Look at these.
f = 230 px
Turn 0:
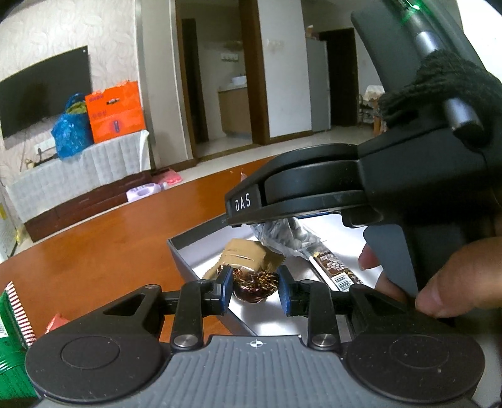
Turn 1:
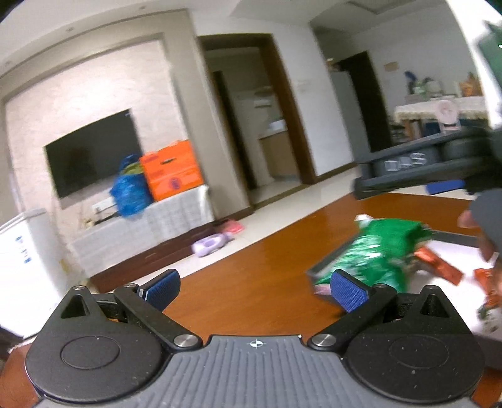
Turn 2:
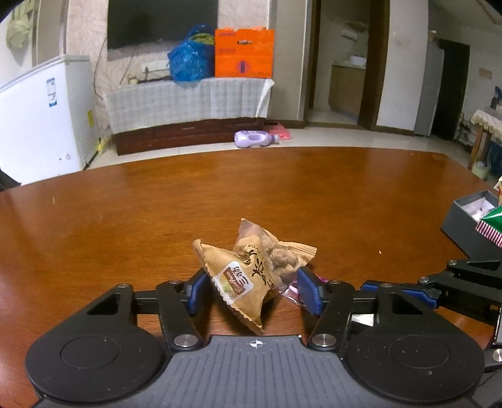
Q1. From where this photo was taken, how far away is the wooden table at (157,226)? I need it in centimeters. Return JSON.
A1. {"result_cm": 24}

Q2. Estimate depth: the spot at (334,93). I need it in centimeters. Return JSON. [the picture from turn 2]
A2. {"result_cm": 331}

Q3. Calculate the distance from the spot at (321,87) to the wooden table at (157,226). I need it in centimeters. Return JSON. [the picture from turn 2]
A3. {"result_cm": 397}

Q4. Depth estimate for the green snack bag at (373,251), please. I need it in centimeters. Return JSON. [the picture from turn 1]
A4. {"result_cm": 24}

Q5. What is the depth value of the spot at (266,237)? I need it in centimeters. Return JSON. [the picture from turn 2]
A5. {"result_cm": 16}

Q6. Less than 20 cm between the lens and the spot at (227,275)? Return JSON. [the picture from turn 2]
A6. {"result": true}

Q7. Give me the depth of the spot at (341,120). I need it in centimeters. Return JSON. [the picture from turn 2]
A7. {"result_cm": 289}

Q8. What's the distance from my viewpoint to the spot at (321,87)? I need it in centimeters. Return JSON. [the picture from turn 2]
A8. {"result_cm": 336}

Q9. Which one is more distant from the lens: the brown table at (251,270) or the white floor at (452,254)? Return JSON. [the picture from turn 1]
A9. {"result": "brown table"}

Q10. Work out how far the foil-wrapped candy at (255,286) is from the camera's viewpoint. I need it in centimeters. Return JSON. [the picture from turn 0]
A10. {"result_cm": 14}

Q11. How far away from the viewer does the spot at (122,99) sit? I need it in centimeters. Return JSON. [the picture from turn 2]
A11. {"result_cm": 138}

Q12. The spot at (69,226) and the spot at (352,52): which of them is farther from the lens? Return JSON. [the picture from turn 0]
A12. {"result": "spot at (352,52)"}

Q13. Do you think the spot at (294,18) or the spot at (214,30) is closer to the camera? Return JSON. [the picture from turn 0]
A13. {"result": "spot at (294,18)"}

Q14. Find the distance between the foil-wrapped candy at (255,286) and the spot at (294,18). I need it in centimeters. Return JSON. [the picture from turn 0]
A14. {"result_cm": 364}

